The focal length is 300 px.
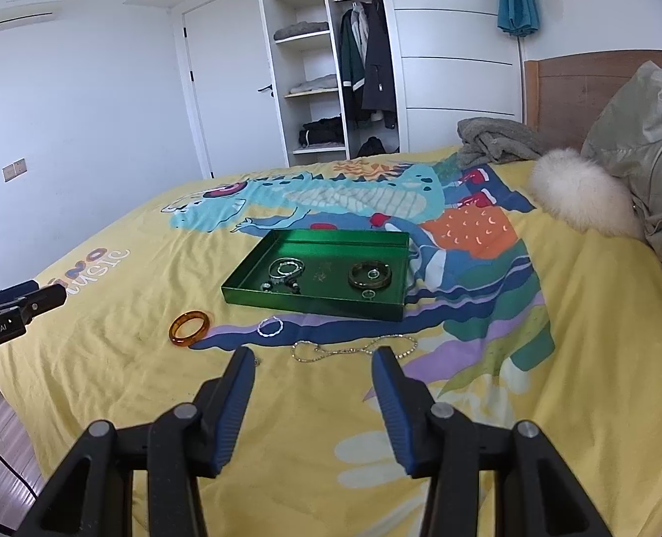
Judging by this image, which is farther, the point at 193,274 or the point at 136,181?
the point at 136,181

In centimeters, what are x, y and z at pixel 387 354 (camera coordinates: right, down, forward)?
(2.1, 3.1, 10.6)

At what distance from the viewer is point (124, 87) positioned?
1590 mm

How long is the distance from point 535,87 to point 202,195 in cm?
158.0

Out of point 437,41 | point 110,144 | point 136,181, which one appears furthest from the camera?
point 136,181

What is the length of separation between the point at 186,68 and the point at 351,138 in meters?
1.76

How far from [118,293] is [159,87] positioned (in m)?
2.31

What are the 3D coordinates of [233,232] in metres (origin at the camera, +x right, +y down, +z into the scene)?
(-0.251, -0.095, 0.752)

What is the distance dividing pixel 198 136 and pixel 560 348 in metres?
2.95

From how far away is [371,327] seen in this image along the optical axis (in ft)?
1.40

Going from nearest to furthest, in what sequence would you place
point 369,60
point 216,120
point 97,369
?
point 97,369 < point 369,60 < point 216,120

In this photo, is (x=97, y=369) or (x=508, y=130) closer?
(x=97, y=369)

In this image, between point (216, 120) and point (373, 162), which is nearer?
point (373, 162)

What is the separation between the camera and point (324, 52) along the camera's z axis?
1.83 m

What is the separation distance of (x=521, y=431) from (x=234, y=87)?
2.74 m

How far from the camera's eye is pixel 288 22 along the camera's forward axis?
61.51 inches

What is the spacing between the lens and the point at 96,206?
5.190ft

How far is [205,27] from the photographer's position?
1833 millimetres

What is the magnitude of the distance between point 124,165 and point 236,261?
190.8cm

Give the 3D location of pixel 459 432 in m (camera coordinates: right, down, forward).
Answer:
(0.035, 0.043, 0.067)

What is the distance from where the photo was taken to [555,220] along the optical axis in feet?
1.36

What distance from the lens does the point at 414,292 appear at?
47.1 centimetres

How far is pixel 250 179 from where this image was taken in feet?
4.01
